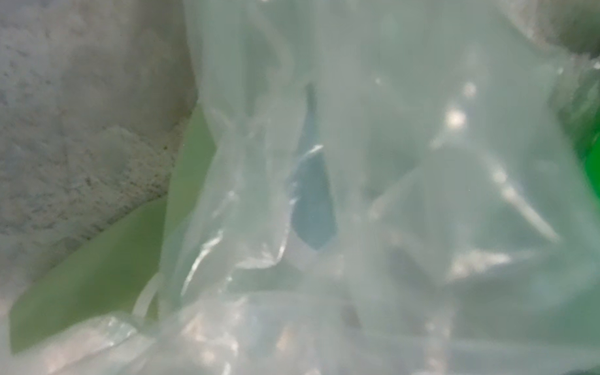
**Question:** Checking: how far is the surface at (x=17, y=147) from the surface at (x=27, y=238) in centimetres? A rough figure will do.
**Answer:** The distance is about 2cm.

**Question:** Please estimate how far the surface at (x=117, y=26) lies from the surface at (x=61, y=242). In centimetres, please. A rough figure will do.
**Answer:** Just about 5cm.

**Question:** Find out if the surface at (x=61, y=242) is farther than 20cm from the camera
**Answer:** no

**Question:** Between the surface at (x=168, y=100) and the surface at (x=142, y=230), what's the distance in centimetres? A rough figure will do.
**Answer:** I'd say 3cm.

**Question:** Depth reading at the surface at (x=17, y=147) in centimetres? A rough figure will do.
**Answer:** I'd say 8cm.

**Question:** the surface at (x=71, y=7) or the surface at (x=142, y=230) nearer to camera
**Answer:** The surface at (x=71, y=7) is the nearer one.

**Question:** What's the distance from my viewpoint to the surface at (x=168, y=100) in centimetres? A rough figure will do.
**Answer:** Roughly 10cm.

